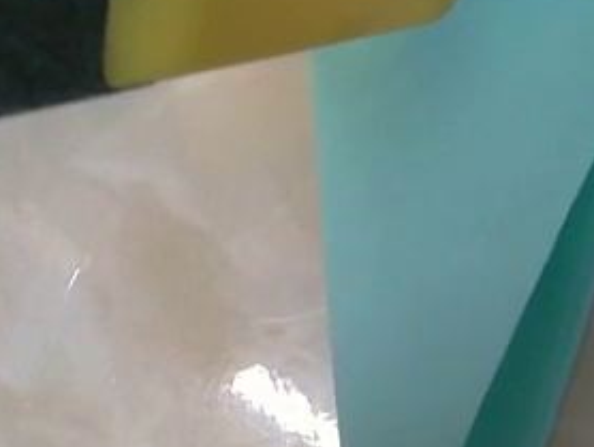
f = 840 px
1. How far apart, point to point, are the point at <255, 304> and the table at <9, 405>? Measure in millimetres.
46
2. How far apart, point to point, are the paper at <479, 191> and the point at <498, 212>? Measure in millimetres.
3
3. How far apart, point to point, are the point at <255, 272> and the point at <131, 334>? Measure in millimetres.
21
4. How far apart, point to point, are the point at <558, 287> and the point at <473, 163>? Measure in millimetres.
15
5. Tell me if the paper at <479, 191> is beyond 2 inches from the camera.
yes
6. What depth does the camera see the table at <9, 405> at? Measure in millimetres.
124
